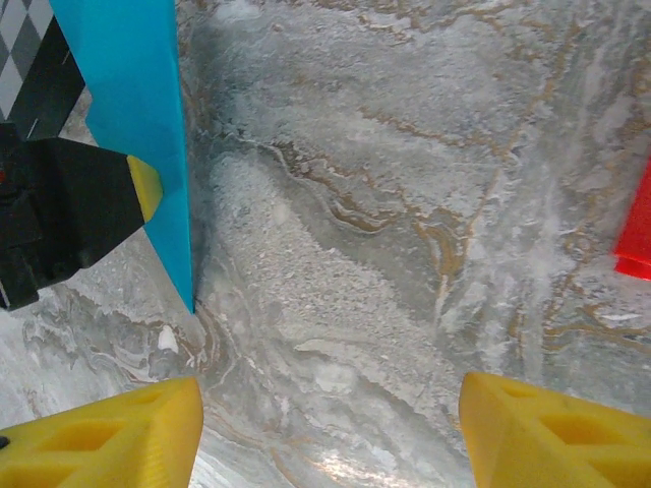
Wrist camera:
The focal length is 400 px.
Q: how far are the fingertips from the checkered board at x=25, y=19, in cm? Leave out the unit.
39.3
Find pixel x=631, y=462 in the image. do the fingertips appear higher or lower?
higher
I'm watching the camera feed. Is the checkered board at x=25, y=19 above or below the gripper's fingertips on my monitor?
above
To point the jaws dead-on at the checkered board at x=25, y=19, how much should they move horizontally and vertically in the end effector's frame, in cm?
24.1 to the left / 10.0 up
